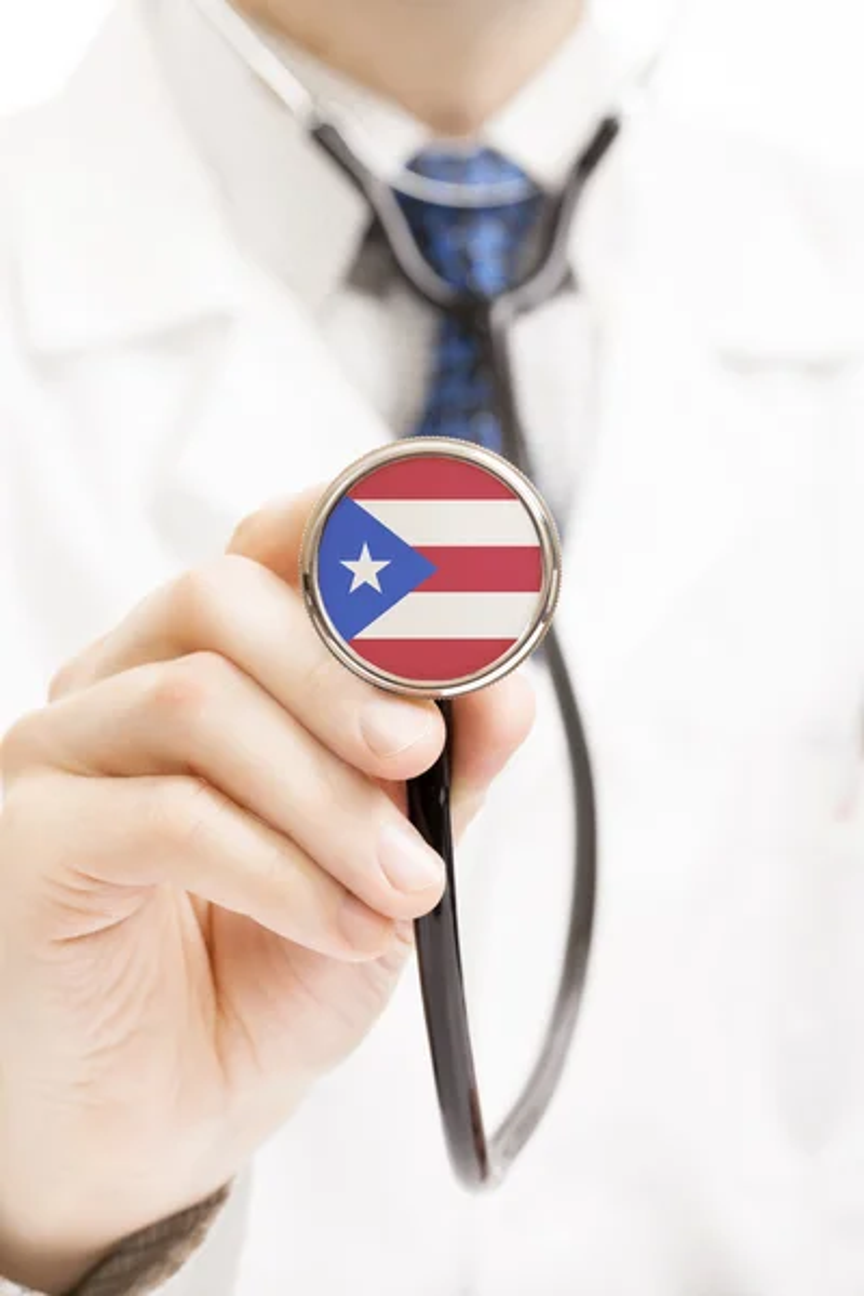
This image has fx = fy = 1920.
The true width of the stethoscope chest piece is five centimetres.
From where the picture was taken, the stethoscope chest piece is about thirty-eight centimetres away.
